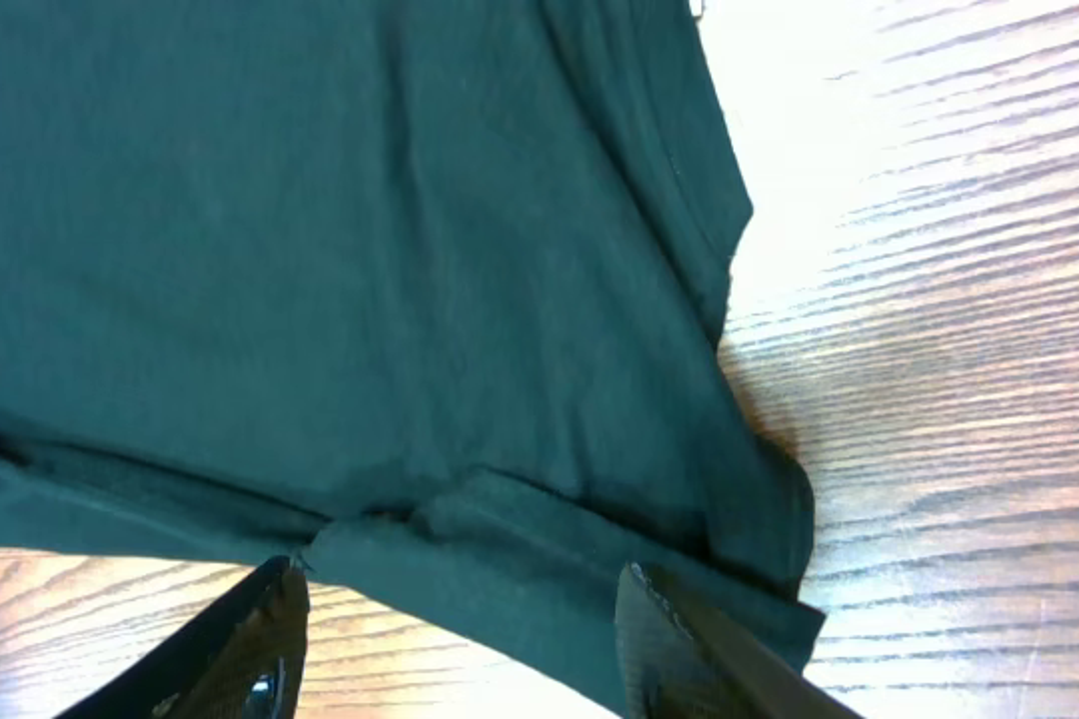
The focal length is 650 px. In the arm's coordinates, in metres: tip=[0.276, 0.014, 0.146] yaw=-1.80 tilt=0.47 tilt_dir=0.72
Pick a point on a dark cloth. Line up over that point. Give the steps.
Dark cloth: at (302, 246)
Spot straight below the gripper: (624, 392)
Offset right in the picture ≈ -0.141 m
Offset up in the picture ≈ 0.051 m
Picture right, in the arm's axes = (cos(yaw), sin(yaw)) = (cos(-1.80), sin(-1.80)) = (-0.227, -0.974)
Picture up, in the arm's axes = (-sin(yaw), cos(yaw)) = (0.974, -0.227)
Move = offset right × picture right + offset up × picture up = -0.141 × (-0.227, -0.974) + 0.051 × (0.974, -0.227) = (0.082, 0.126) m
Goal = tip + move = (0.276, 0.014) + (0.082, 0.126) = (0.358, 0.140) m
Distance to move = √(0.082² + 0.126²) = 0.150 m
Lined up to begin with (within 0.02 m)? 0.150 ≥ 0.02, so no
